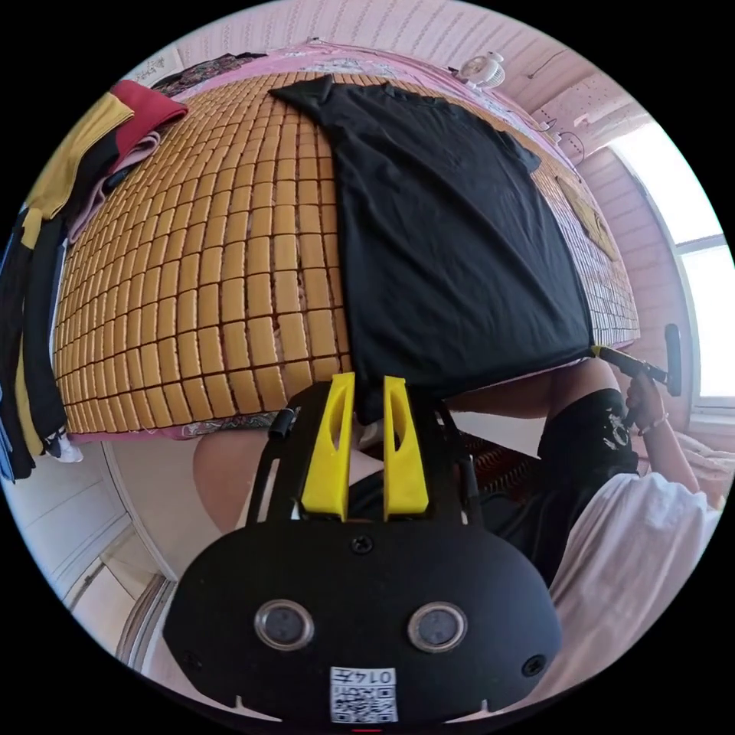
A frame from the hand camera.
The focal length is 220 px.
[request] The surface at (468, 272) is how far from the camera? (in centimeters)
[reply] about 23.7 centimeters
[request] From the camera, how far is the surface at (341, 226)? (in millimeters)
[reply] about 201 millimeters
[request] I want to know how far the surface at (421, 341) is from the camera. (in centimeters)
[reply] about 22.3 centimeters
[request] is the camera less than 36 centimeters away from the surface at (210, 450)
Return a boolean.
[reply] true
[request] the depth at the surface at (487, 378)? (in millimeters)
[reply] about 258 millimeters
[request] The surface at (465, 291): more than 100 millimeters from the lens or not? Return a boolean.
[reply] true
